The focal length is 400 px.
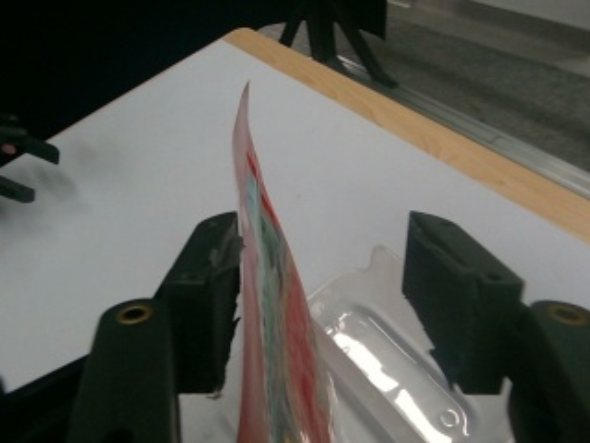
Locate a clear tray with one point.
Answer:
[388,360]

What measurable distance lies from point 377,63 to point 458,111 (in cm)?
35.1

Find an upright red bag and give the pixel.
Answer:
(275, 314)

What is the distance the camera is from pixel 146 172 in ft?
1.598

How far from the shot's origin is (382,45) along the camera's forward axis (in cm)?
166.9

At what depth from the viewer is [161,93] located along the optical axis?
0.581 metres

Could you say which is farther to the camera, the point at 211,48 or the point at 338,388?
the point at 211,48

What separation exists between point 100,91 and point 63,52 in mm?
97

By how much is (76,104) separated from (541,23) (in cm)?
159.3

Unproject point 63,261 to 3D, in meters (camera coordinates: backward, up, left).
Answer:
(-0.428, -0.043, 0.251)

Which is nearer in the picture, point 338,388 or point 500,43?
point 338,388

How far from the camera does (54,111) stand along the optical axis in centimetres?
78.2

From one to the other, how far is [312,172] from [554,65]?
1.422 metres

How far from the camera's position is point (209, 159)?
482 mm

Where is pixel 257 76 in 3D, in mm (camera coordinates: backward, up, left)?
(-563, 204, 54)

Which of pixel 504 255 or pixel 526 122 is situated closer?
pixel 504 255

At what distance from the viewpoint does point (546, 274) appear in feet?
1.094

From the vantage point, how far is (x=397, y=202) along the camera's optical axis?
400 mm

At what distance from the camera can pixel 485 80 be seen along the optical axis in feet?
4.721
